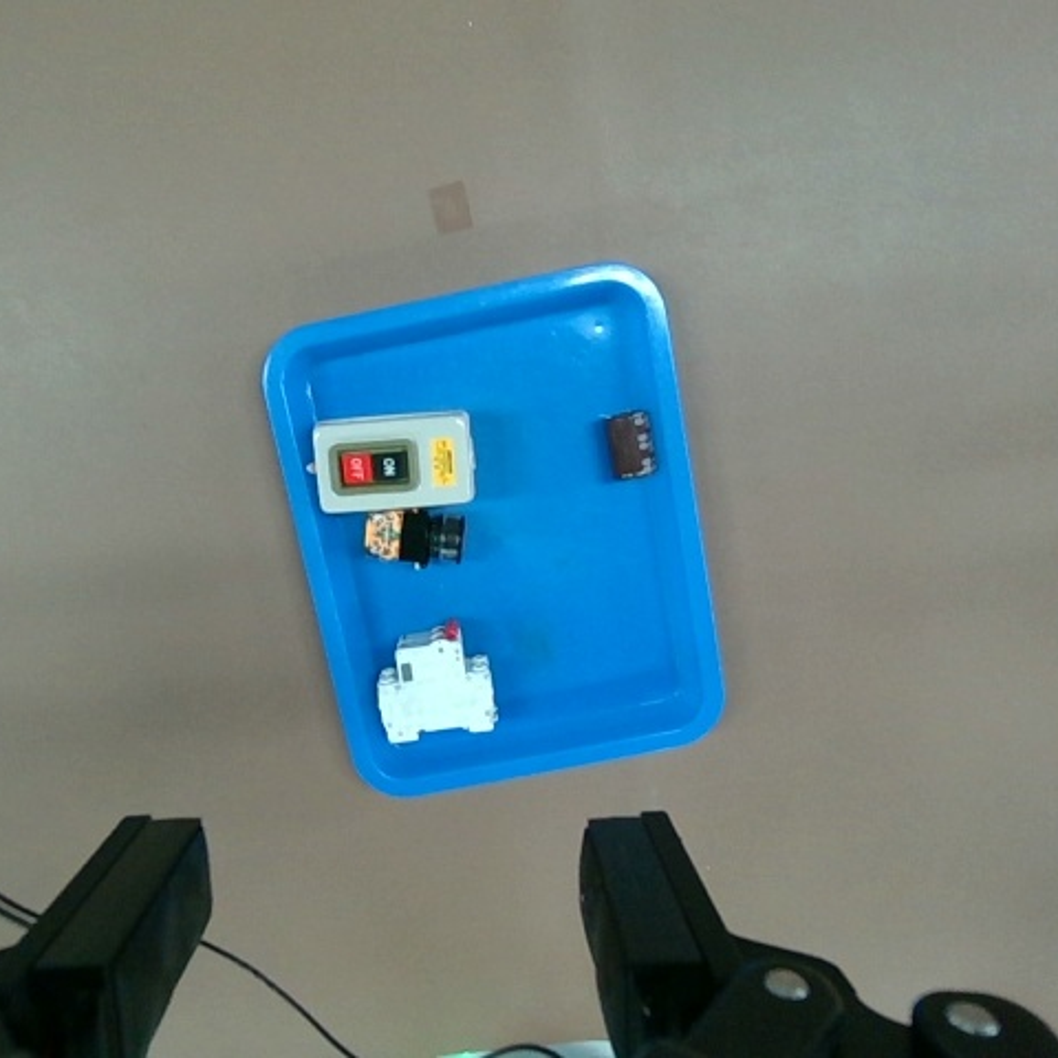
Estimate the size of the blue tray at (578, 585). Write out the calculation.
Actual size ≈ 32.7 cm
Opposite edges: (453, 296), (550, 767)
Size in the image = √((550 - 453)² + (767 - 296)²) = 481 px
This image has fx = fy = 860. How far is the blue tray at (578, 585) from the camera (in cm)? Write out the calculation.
Distance = focal length · actual size / size in the image = 860 · 32.7 / 481 = 58.5 cm
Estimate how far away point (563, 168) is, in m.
0.55
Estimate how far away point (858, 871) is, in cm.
64.8
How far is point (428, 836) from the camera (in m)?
0.65
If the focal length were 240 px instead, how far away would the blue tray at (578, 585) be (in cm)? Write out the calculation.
Distance = focal length · actual size / size in the image = 240 · 32.7 / 481 = 16.3 cm
